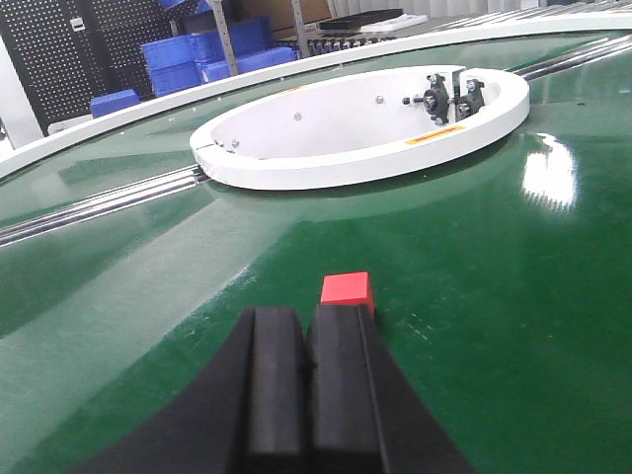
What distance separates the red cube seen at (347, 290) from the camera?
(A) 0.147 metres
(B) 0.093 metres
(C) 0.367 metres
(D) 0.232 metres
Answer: C
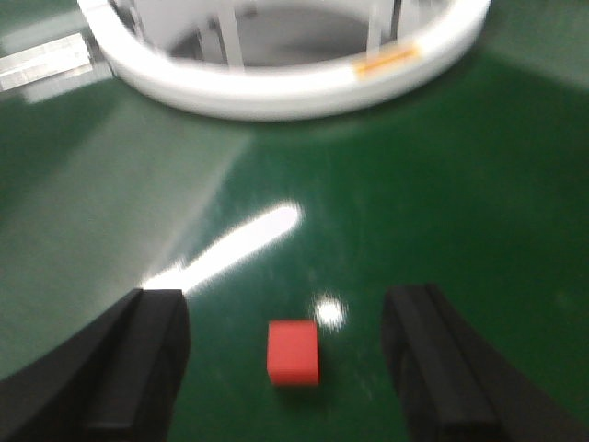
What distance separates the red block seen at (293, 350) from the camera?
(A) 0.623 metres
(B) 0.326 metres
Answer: B
